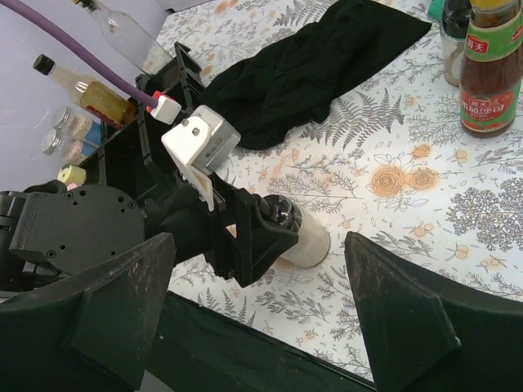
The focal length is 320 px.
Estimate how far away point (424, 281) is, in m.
0.087
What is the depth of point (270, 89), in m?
0.506
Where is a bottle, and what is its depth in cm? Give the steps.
Position in the image: (90, 94)
Endpoints: (75, 104), (92, 76)
Span in pixels = √((92 − 75)² + (104 − 76)²) = 33 px
Physical span ≈ 6.4 cm
Depth = focal length × physical span ÷ span in pixels = 320 × 6.4 ÷ 33 = 62.1 cm
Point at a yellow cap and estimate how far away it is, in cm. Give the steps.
Position in the image: (71, 175)
Endpoints: (58, 175), (86, 175)
Span in pixels = 86 − 58 = 28 px
Physical span ≈ 5.5 cm
Depth = focal length × physical span ÷ span in pixels = 320 × 5.5 ÷ 28 = 62.9 cm
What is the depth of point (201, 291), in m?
0.509
